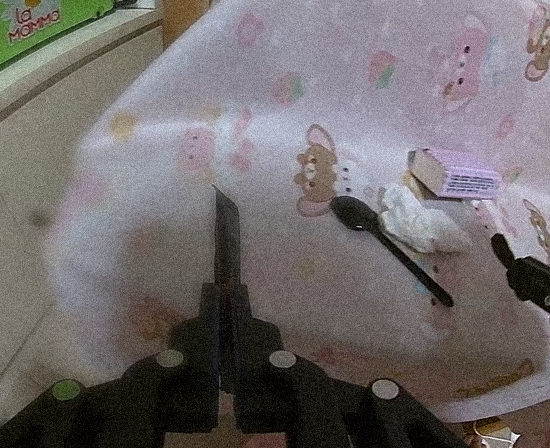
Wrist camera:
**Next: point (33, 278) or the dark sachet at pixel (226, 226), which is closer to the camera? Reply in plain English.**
In the depth comparison of point (33, 278) and the dark sachet at pixel (226, 226), the closer one is the dark sachet at pixel (226, 226).

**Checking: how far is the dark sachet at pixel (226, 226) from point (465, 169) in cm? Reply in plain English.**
Point (465, 169) lies at a distance from the dark sachet at pixel (226, 226) of about 21.0 centimetres.

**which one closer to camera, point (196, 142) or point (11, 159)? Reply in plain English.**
Between point (196, 142) and point (11, 159), the one that comes first in depth is point (196, 142).

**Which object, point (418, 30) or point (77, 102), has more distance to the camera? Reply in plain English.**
Between point (418, 30) and point (77, 102), the one lying at greater depth is point (77, 102).

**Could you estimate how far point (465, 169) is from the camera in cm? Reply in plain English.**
Measured from the camera, point (465, 169) is 24.5 centimetres away.

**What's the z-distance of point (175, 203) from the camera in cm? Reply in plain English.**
The camera depth at point (175, 203) is 22.0 centimetres.

